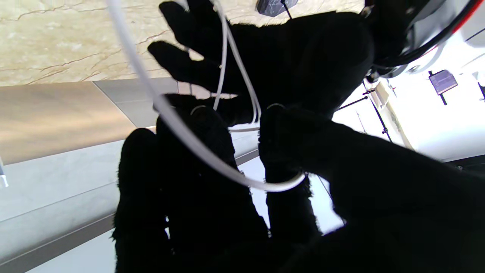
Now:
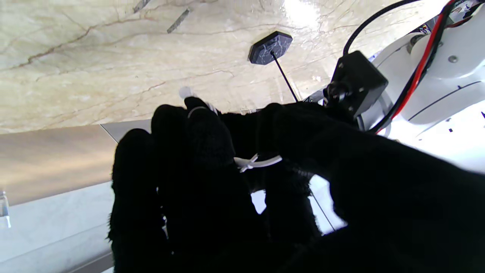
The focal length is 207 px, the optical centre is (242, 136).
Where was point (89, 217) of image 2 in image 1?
[91, 178]
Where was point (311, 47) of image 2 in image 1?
[322, 1]
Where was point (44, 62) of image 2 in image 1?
out of view
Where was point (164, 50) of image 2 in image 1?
out of view
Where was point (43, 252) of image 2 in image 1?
[45, 211]
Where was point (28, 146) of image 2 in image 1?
[16, 103]
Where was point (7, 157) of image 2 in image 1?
out of view
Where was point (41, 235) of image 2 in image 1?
[41, 195]
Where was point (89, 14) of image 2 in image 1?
out of view
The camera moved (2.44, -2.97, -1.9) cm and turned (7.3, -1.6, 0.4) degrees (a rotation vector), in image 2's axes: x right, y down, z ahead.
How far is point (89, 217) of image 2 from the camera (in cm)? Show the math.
In image 1: (91, 178)
Lens distortion: small
Without the rotation = (91, 178) rotated by (-7.3, 1.6, -0.4) degrees = (95, 206)
Disparity in y = 206 − 217 = -11 px
Pixels from centre = 206 − 136 = 70 px
Depth = (focal length × move down − pixels from centre × move ahead) / disparity = (207 × (-2.97) − 70 × (-1.9)) / (-11) = (-614.79 − (-133)) / (-11) = -481.79 / (-11) = 43.8 cm
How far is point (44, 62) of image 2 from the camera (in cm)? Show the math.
In image 1: out of view, so can't triangulate
Estimated depth ≈ 26.8 cm
